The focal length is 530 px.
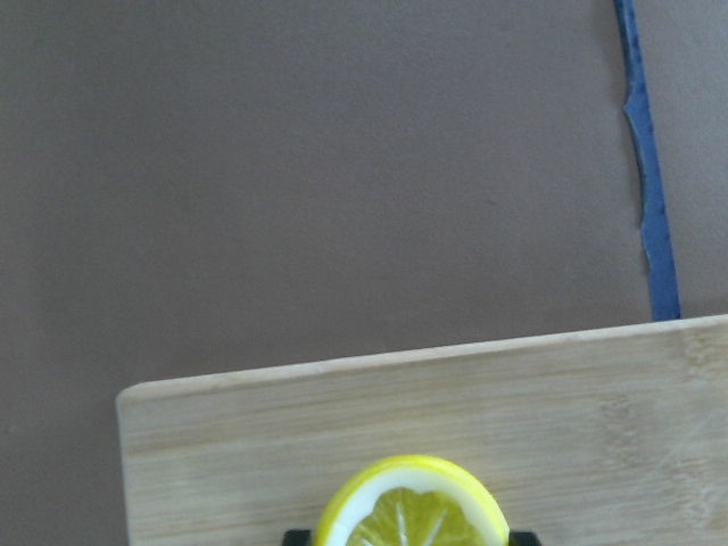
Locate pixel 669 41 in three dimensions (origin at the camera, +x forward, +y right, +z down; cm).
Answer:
(19.1, 11.1, -8.4)

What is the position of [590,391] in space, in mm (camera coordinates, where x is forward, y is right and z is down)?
(168, 72, 39)

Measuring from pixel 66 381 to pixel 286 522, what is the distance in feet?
0.296

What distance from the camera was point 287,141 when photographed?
7.37 inches

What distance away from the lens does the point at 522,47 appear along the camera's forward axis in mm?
190

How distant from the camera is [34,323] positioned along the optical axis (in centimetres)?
18.3

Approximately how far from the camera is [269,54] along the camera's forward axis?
0.619ft

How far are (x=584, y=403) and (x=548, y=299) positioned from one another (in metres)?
0.037

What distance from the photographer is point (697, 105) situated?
0.624ft

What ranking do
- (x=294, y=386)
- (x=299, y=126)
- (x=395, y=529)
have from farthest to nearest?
1. (x=299, y=126)
2. (x=294, y=386)
3. (x=395, y=529)

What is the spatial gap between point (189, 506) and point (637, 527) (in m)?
0.142

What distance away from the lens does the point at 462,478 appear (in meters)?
0.148

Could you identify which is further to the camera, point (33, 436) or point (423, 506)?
point (33, 436)

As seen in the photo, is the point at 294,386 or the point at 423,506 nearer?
the point at 423,506

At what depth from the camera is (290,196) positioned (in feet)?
0.611

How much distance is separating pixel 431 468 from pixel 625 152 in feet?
0.425

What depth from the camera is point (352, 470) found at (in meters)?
0.166

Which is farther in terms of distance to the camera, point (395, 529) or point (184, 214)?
point (184, 214)

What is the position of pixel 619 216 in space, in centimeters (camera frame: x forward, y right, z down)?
(18.8, 9.1, -2.0)

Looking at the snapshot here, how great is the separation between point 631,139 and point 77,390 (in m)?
0.215

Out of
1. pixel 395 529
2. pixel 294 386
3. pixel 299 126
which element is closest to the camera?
pixel 395 529

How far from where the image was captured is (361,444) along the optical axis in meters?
0.166

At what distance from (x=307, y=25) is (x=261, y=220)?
72 mm
